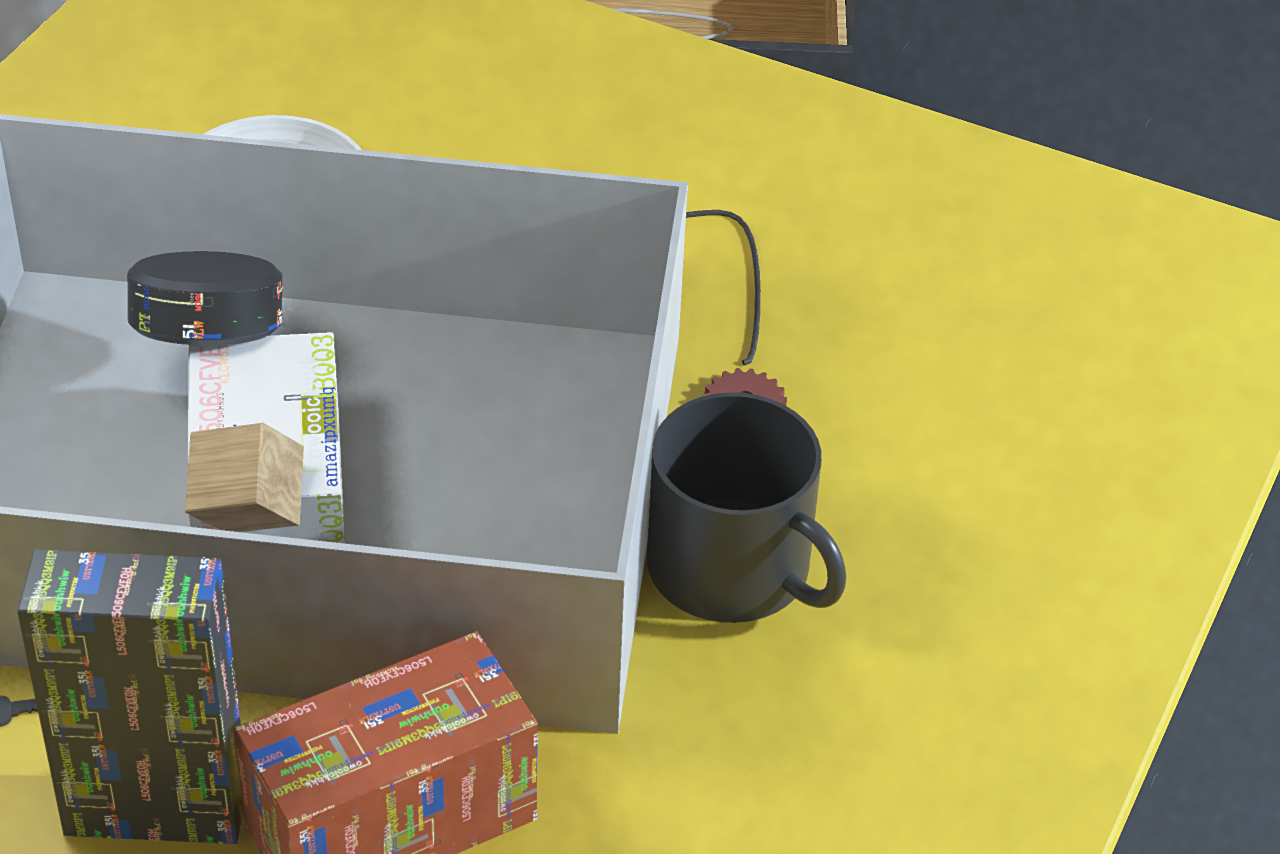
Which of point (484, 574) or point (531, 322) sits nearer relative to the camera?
point (484, 574)

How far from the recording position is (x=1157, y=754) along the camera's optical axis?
7.431ft

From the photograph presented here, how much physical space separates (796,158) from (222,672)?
61.6cm

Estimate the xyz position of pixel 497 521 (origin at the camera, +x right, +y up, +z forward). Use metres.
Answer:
(-0.079, -0.052, 1.477)

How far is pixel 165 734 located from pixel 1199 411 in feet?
2.112

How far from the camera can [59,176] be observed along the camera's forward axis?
1.549 metres

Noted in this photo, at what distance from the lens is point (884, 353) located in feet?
5.200

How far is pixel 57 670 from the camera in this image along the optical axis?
123.1cm

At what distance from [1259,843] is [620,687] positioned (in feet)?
3.334

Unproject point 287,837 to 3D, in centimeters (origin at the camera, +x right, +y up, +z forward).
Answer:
(-16.4, -19.1, 124.7)

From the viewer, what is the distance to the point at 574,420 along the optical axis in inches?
60.37

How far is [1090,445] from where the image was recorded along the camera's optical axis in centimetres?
153.7

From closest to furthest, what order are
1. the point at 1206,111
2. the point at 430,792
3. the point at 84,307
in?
the point at 430,792 → the point at 84,307 → the point at 1206,111

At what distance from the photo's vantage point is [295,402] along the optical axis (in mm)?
1446

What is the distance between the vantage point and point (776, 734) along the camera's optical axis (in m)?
1.383

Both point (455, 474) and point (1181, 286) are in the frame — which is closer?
point (455, 474)

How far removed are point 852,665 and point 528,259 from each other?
0.316 meters
